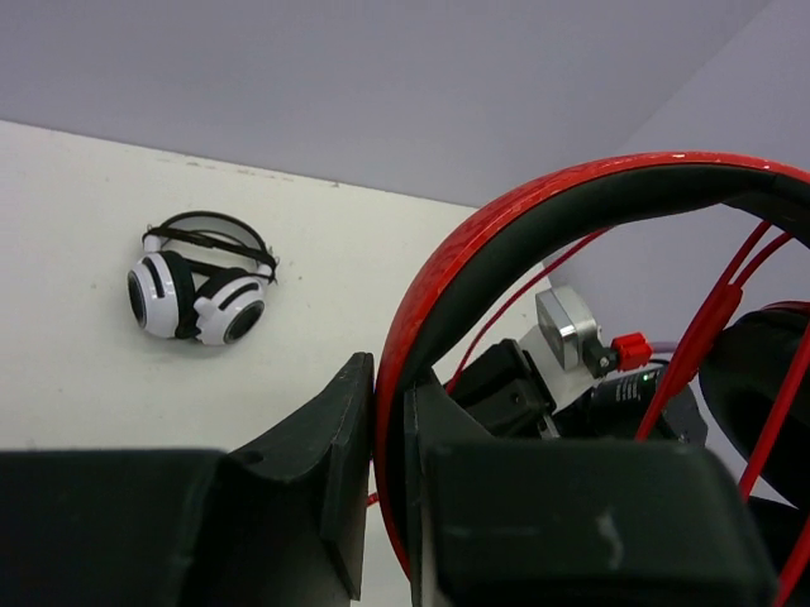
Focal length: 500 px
I need the width of the headphones near (218, 312). Reply in plain English.

About 14.1cm.

Where along the depth axis is the headphones near (218, 312), counting from the camera? Reply in plain English.

54.8cm or so.

